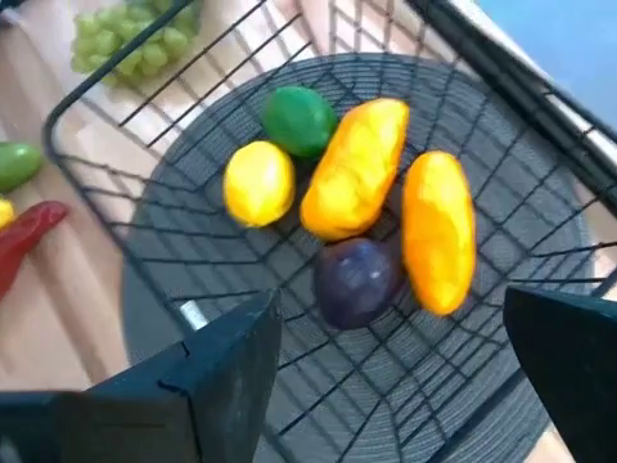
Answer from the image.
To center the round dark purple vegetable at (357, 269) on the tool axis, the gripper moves 1.0cm left and 6.0cm down.
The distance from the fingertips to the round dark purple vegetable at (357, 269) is 15.8cm.
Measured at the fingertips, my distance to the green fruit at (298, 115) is 23.5cm.
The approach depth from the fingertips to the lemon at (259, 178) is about 20.3cm.
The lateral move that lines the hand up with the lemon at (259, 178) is 8.2cm left.
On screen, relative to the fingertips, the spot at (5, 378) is lower.
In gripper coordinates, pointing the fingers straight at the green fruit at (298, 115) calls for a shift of 5.4cm left and 2.9cm up.
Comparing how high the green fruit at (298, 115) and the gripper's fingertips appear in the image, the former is higher.
